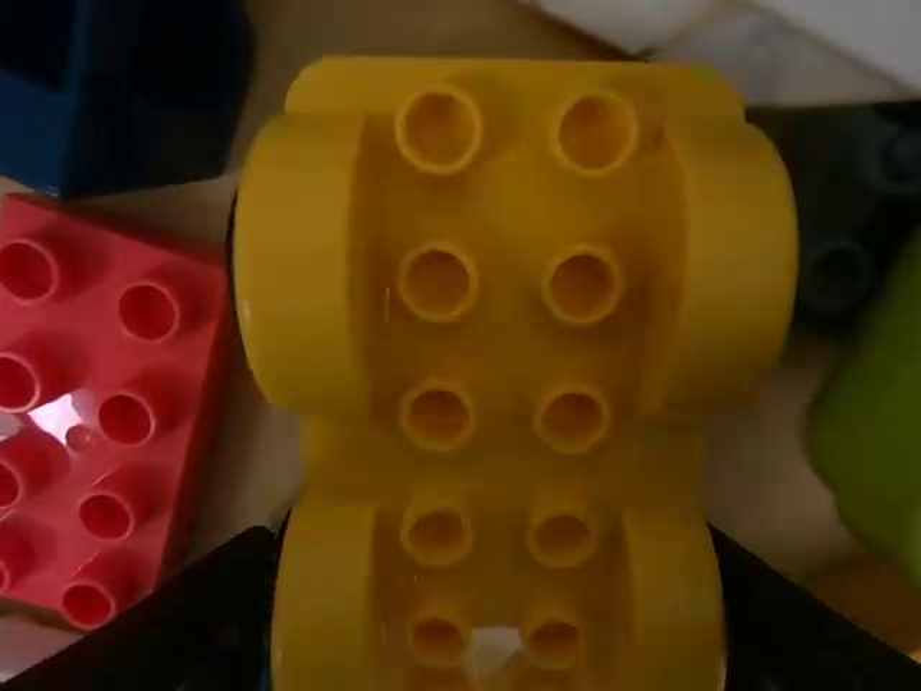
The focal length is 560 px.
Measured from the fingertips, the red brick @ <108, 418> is 6 centimetres away.
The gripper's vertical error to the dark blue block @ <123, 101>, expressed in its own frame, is 7 centimetres up.
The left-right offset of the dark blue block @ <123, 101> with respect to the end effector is 4 centimetres to the left.
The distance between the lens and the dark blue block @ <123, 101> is 6 centimetres.
